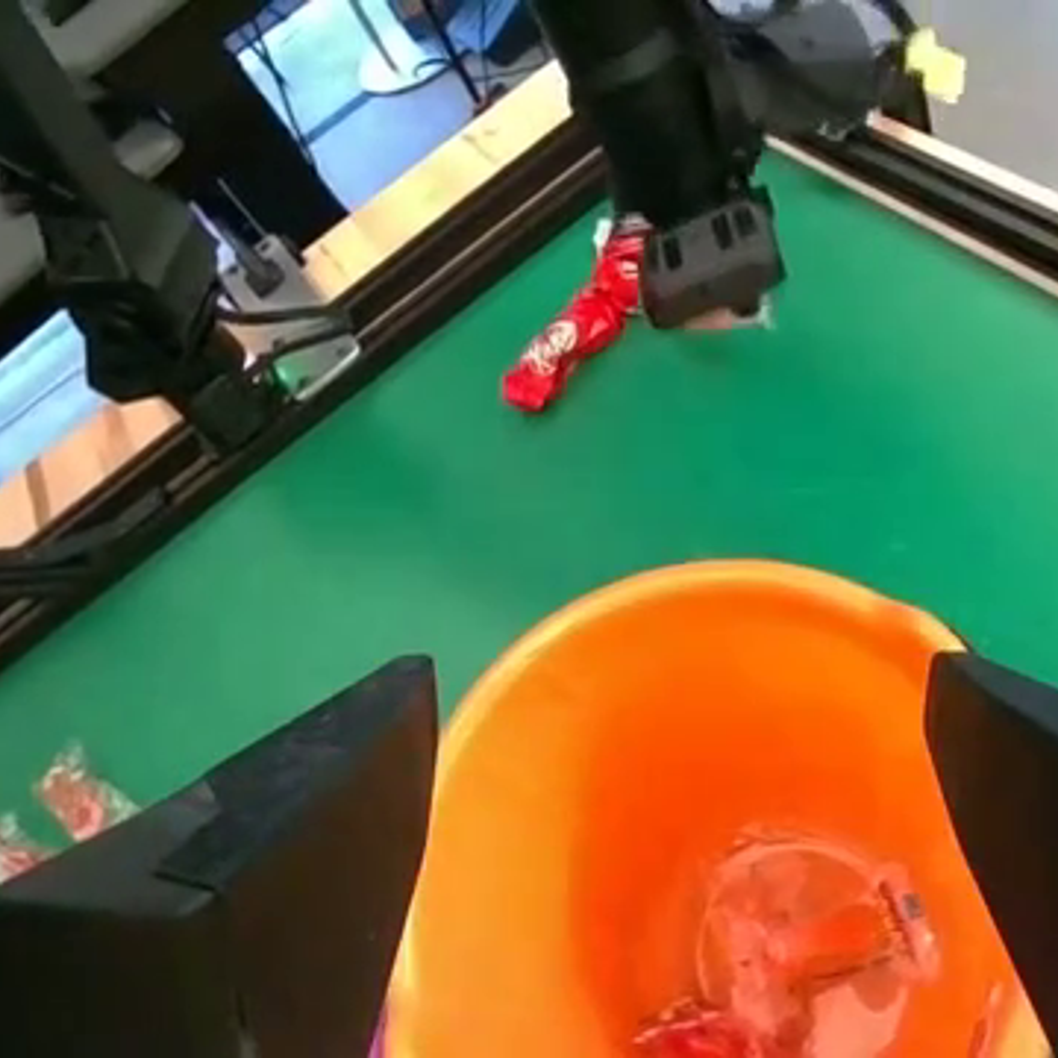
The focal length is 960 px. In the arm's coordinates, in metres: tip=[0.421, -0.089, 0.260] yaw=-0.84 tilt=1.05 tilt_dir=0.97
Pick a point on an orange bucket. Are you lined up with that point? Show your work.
Orange bucket: at (680, 768)
Where the gripper would land if lowered straight down: (955, 1044)
Error right in the image ≈ -0.066 m
Error up in the image ≈ 0.078 m
Image right, in the arm's axes = (cos(yaw), sin(yaw)) = (cos(-0.84), sin(-0.84)) = (0.667, -0.745)
Image up, in the arm's axes = (-sin(yaw), cos(yaw)) = (0.745, 0.667)
Move = error right · image right + error up · image up = -0.066 · (0.667, -0.745) + 0.078 · (0.745, 0.667) = (0.014, 0.101) m
Target = tip + move = (0.421, -0.089) + (0.014, 0.101) = (0.435, 0.012) m
Length of the move = √(0.014² + 0.101²) = 0.102 m
Lined up (within 0.02 m)? 0.102 ≥ 0.02, so no
